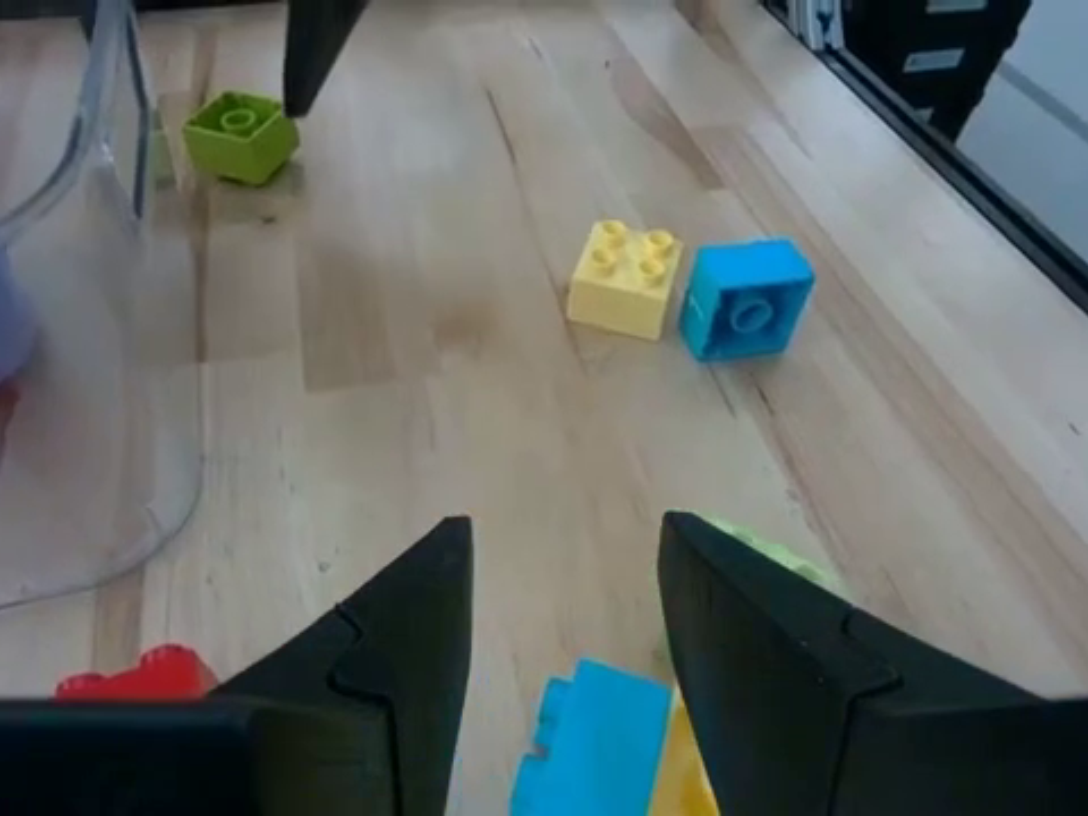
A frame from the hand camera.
[request] To place the green block located at (239, 132) at the blue block located at (753, 279), would a person move it down or up in the picture?
(a) up
(b) down
[reply] b
[request] With respect to the picture, does the green block located at (239, 132) head down or up to reach the yellow block located at (622, 282)?
(a) up
(b) down
[reply] b
[request] quick one: does the green block located at (239, 132) move right or left to get to the blue block located at (753, 279)?
(a) right
(b) left
[reply] a
